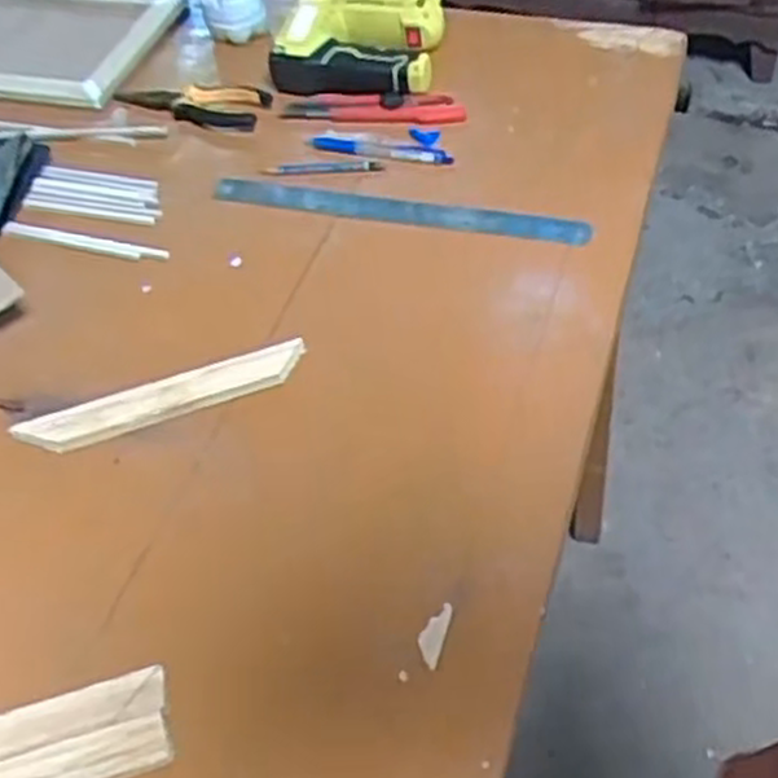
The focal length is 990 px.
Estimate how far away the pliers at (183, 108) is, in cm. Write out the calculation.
Edge pixels: (114, 99), (273, 99)
Real span parallel to the image plane ≈ 15.0 cm
Span in the image = 273 − 114 = 159 px
Distance = focal length × real span ÷ span in the image = 990 × 15.0 ÷ 159 = 93.4 cm
